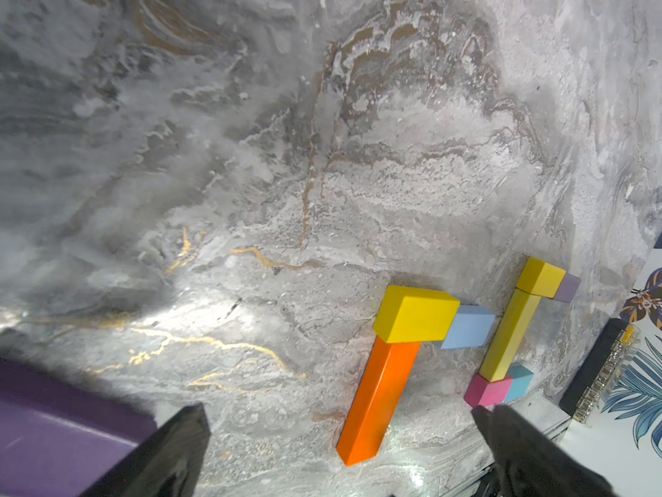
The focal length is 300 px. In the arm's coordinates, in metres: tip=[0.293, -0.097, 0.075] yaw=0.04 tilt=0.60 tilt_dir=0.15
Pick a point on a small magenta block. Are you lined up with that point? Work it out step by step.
Small magenta block: pixel (485, 391)
Going straight down, the gripper lands at: (272, 319)
Offset right in the picture ≈ 0.195 m
Offset up in the picture ≈ -0.148 m
Picture right, in the arm's axes = (cos(yaw), sin(yaw)) = (cos(0.04), sin(0.04)) = (0.999, 0.040)
Picture up, in the arm's axes = (-sin(yaw), cos(yaw)) = (-0.040, 0.999)
Move = offset right × picture right + offset up × picture up = 0.195 × (0.999, 0.040) + (-0.148) × (-0.040, 0.999) = (0.201, -0.140) m
Goal = tip + move = (0.293, -0.097) + (0.201, -0.140) = (0.494, -0.237) m
Distance to move = √(0.201² + (-0.140)²) = 0.245 m
Lined up (within 0.02 m)? 0.245 ≥ 0.02, so no
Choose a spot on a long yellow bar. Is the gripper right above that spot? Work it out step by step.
Long yellow bar: pixel (510, 335)
Going straight down, the gripper lands at: (272, 319)
Offset right in the picture ≈ 0.220 m
Offset up in the picture ≈ -0.096 m
Picture right, in the arm's axes = (cos(yaw), sin(yaw)) = (cos(0.04), sin(0.04)) = (0.999, 0.040)
Picture up, in the arm's axes = (-sin(yaw), cos(yaw)) = (-0.040, 0.999)
Move = offset right × picture right + offset up × picture up = 0.220 × (0.999, 0.040) + (-0.096) × (-0.040, 0.999) = (0.224, -0.087) m
Goal = tip + move = (0.293, -0.097) + (0.224, -0.087) = (0.517, -0.184) m
Distance to move = √(0.224² + (-0.087)²) = 0.240 m
Lined up (within 0.02 m)? 0.240 ≥ 0.02, so no
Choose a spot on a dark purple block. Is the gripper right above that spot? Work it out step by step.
Dark purple block: pixel (18, 432)
Going straight down, the gripper lands at: (272, 319)
Offset right in the picture ≈ -0.086 m
Offset up in the picture ≈ -0.001 m
Picture right, in the arm's axes = (cos(yaw), sin(yaw)) = (cos(0.04), sin(0.04)) = (0.999, 0.040)
Picture up, in the arm's axes = (-sin(yaw), cos(yaw)) = (-0.040, 0.999)
Move = offset right × picture right + offset up × picture up = -0.086 × (0.999, 0.040) + (-0.001) × (-0.040, 0.999) = (-0.086, -0.004) m
Goal = tip + move = (0.293, -0.097) + (-0.086, -0.004) = (0.207, -0.101) m
Distance to move = √((-0.086)² + (-0.004)²) = 0.086 m
Lined up (within 0.02 m)? 0.086 ≥ 0.02, so no
